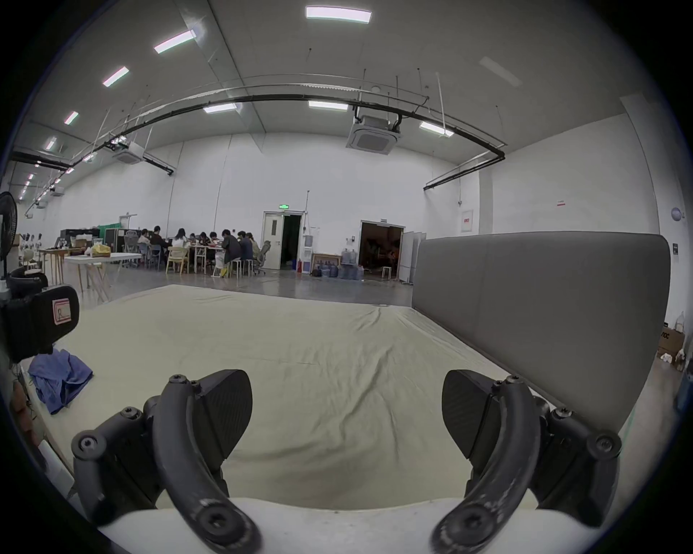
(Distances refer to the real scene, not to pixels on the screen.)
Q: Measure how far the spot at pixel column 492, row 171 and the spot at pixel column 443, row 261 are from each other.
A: Looks like 848 centimetres.
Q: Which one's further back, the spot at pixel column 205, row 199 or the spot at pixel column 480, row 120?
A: The spot at pixel column 205, row 199 is further.
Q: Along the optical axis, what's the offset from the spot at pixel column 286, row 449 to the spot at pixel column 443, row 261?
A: 81 centimetres behind.
